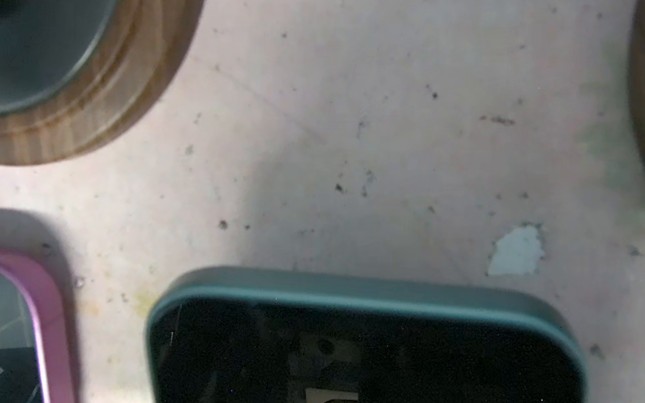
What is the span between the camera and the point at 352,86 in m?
0.088

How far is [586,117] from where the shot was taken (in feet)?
0.266

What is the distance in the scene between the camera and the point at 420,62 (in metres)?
0.085

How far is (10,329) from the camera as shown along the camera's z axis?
0.112m

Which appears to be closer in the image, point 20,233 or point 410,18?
point 410,18

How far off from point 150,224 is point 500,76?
8.2 centimetres

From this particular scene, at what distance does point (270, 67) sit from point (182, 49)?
0.019 m

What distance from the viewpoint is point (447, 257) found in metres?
0.093

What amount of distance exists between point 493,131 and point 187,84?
6.4cm

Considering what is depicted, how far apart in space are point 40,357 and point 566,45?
129 mm

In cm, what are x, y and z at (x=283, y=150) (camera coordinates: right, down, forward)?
(-0.8, -1.0, 9.5)

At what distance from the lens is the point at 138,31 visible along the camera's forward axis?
8.8 centimetres

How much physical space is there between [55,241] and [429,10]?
0.100m

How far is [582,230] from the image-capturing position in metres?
0.086

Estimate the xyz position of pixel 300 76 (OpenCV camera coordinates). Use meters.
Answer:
(-0.004, -0.024, 0.090)

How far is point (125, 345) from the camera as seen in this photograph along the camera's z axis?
0.116 metres

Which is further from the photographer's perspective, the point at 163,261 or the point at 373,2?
the point at 163,261

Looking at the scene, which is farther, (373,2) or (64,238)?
(64,238)

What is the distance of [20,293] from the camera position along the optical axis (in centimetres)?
11.1

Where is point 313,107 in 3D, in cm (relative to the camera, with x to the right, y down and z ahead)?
(-0.1, -1.8, 9.1)
